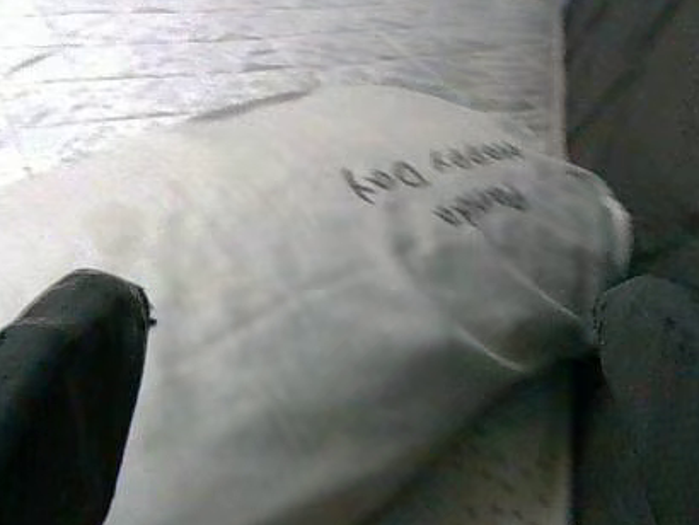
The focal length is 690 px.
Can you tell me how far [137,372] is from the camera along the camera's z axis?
0.097 m

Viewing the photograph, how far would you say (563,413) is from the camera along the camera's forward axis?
53.1cm

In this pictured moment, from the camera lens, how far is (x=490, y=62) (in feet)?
3.432

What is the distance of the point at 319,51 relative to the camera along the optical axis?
38.43 inches

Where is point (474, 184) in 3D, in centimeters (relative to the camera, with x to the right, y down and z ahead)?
(8.4, -5.2, 47.5)

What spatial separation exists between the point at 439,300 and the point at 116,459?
1.058ft

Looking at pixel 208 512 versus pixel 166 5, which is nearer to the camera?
pixel 208 512

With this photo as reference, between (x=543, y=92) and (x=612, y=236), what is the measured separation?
51.6 cm

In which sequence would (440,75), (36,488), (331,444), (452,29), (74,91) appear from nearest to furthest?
1. (36,488)
2. (331,444)
3. (74,91)
4. (440,75)
5. (452,29)

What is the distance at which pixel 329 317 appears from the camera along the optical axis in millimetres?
364

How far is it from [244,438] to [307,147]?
21.3 centimetres

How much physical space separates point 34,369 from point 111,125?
2.404 feet

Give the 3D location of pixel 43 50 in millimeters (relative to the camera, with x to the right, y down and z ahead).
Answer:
(-376, -261, 842)

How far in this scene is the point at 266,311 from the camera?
0.354 m

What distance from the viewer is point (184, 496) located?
290 mm

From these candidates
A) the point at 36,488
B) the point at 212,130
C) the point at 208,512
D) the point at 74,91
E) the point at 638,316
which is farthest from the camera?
the point at 74,91

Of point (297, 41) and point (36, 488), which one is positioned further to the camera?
point (297, 41)

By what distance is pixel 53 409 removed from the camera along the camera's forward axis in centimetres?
6.8

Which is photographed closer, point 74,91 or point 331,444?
point 331,444

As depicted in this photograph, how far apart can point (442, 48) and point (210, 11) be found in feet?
1.145

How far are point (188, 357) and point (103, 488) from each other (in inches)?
9.71

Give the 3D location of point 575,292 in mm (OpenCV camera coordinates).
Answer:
(157, 21, 492)

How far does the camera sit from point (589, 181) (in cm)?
55.9
